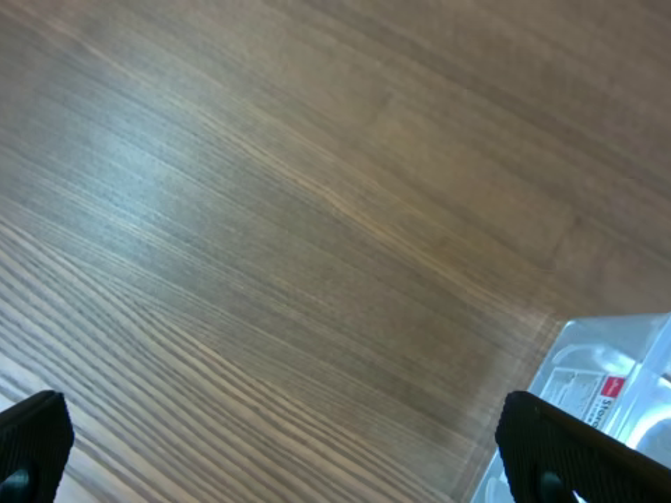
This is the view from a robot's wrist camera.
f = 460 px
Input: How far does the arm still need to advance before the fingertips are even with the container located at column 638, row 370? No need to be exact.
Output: 4 in
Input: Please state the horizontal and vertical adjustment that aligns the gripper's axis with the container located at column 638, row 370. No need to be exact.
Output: right: 7 in; down: 3 in
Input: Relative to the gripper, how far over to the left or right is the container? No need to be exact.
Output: right: 7 in
